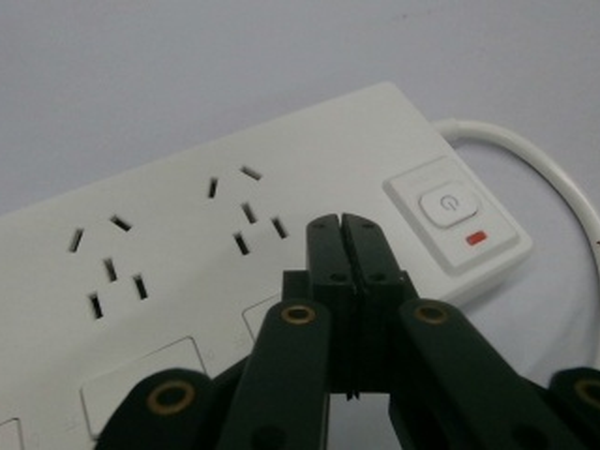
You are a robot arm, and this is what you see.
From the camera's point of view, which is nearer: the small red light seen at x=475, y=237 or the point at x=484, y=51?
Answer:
The small red light seen at x=475, y=237
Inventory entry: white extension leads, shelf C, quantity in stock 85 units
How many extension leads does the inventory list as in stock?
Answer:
85 units
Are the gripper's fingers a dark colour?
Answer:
Yes, they are
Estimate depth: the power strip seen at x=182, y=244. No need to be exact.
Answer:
About 123 millimetres
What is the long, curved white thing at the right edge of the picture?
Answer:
A cable
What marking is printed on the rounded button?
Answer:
A power symbol
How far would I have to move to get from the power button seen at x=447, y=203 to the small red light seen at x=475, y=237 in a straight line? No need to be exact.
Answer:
About 14 millimetres
